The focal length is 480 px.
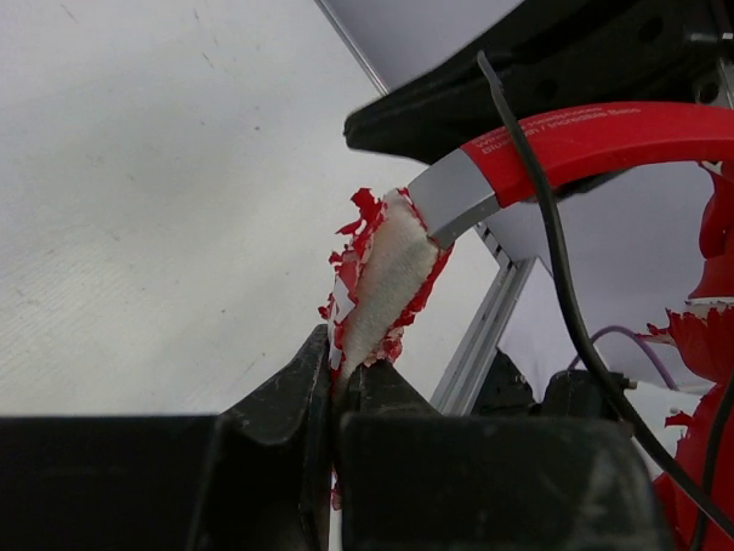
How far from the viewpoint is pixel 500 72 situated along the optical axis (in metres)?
0.172

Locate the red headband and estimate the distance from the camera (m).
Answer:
(606,135), 0.091 m

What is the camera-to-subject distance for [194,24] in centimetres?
41.2

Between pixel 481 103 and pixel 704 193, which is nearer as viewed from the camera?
pixel 481 103

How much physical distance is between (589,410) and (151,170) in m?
0.394

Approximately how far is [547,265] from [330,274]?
392mm

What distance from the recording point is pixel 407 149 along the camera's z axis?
202mm

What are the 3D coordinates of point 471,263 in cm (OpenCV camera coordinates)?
(12.7, -1.4, 58.1)

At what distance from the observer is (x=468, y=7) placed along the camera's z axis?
52.9 centimetres

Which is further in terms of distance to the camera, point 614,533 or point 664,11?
point 664,11

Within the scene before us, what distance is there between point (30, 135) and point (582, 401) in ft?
1.490

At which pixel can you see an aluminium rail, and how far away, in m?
(478, 335), 0.543 m

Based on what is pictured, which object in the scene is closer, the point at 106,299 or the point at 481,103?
the point at 481,103

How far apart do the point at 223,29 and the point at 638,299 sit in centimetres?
60.4

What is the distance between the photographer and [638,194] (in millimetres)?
567

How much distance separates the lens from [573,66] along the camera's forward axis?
6.09 inches

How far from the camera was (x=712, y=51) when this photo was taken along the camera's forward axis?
0.445ft

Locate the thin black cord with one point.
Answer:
(557, 256)

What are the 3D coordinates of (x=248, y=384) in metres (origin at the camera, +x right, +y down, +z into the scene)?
(-0.087, 0.079, 0.346)

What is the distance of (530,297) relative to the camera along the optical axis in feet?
2.112
